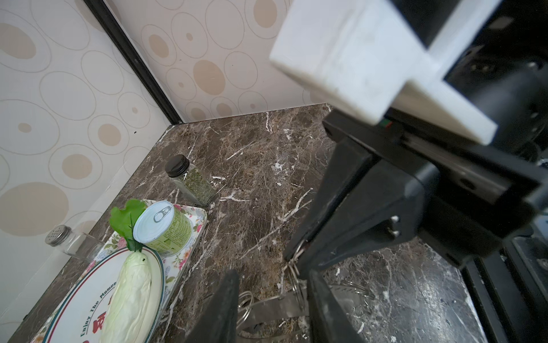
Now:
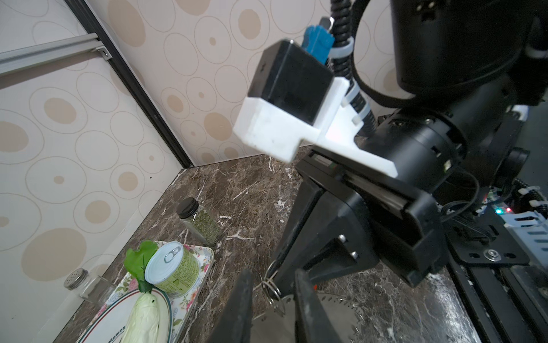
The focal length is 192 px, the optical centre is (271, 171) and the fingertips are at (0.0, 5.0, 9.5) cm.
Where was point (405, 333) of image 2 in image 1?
[400, 296]
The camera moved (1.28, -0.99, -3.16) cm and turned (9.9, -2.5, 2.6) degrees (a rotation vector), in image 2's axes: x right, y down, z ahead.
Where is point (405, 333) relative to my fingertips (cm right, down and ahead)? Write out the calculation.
In image 1: (400, 296)
Lens distortion: small
Without the rotation = (400, 296) rotated by (-9.9, 2.5, -2.6) degrees = (440, 348)
Shift in x = 440 − 405 = 35 px
Pixels from centre = 440 − 271 = 169 px
Depth = (focal length × move right − pixels from centre × move ahead) / shift = (192 × 1.28 − 169 × (-3.16)) / 35 = (245.76 − (-534.04)) / 35 = 779.8 / 35 = 22.3 cm
Right of the camera ≈ 15.6 cm
Down from the camera ≈ 17.7 cm
Offset = (right, down, depth) − fingertips = (15.6, 17.7, 22.3) − (0.0, 5.0, 9.5) = (15.6, 12.7, 12.8) cm
If I closed now, would that point be between the fingertips? no
